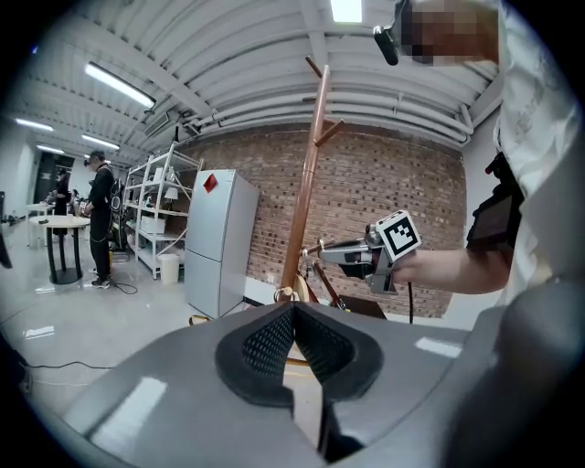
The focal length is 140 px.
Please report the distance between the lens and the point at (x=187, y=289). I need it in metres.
approximately 1.29 m

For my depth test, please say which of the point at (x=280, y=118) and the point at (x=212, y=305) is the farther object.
the point at (x=280, y=118)

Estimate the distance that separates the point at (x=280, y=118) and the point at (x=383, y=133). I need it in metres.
approximately 1.33 m

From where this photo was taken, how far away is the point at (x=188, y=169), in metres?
approximately 2.14 m

